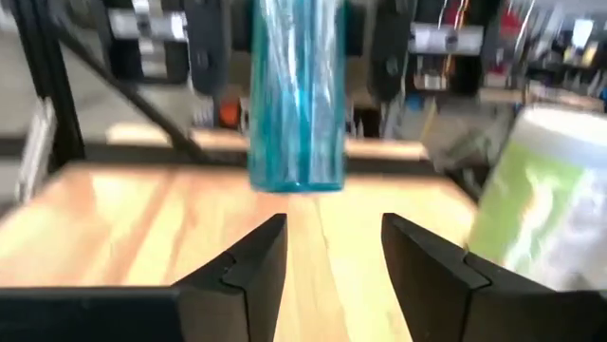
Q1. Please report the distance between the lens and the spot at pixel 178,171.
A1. 546 mm

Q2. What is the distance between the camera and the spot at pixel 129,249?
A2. 368 mm

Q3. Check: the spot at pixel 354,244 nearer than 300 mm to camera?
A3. No

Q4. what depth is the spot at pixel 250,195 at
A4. 507 mm

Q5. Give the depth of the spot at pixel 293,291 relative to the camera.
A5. 341 mm

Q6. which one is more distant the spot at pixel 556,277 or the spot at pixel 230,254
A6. The spot at pixel 556,277

